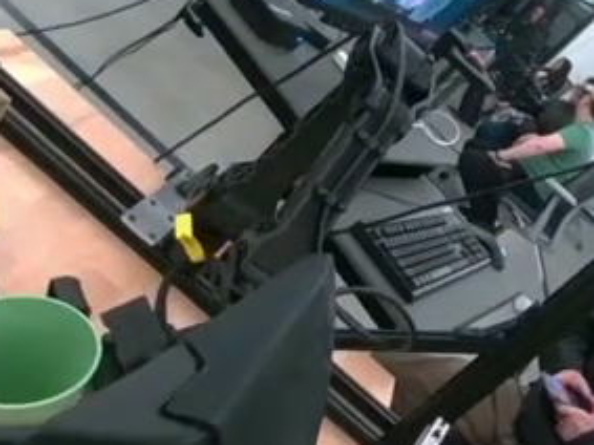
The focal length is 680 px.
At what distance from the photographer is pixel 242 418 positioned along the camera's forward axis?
2.71 inches

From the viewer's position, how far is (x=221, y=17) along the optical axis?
1.22 meters

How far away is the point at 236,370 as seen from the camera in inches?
2.80

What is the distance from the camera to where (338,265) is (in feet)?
3.57

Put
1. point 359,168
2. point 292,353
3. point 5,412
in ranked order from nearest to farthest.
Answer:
point 292,353, point 5,412, point 359,168

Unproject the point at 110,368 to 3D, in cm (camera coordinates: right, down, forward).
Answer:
(-12.3, 9.7, 49.6)

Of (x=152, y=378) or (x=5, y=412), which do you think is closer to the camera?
(x=152, y=378)

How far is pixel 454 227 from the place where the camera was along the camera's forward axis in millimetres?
1433

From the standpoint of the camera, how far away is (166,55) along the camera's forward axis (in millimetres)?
3423

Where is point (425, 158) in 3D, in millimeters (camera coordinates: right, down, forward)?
(281, -139, 1459)

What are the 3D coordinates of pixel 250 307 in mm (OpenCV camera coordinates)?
(-5, 10, 88)

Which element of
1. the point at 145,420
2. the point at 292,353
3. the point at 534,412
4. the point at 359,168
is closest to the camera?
the point at 145,420

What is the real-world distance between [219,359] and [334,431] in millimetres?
837

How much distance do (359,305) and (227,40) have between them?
52.1 centimetres

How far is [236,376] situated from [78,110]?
95.6cm

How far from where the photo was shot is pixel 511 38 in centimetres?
474.6

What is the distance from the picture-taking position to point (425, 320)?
3.516ft

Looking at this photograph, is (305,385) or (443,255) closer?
(305,385)

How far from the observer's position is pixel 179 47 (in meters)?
3.56

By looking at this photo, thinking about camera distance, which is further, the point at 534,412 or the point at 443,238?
the point at 534,412

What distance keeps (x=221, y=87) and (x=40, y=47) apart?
1004mm

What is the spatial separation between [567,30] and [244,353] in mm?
5139

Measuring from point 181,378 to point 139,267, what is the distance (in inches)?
30.90
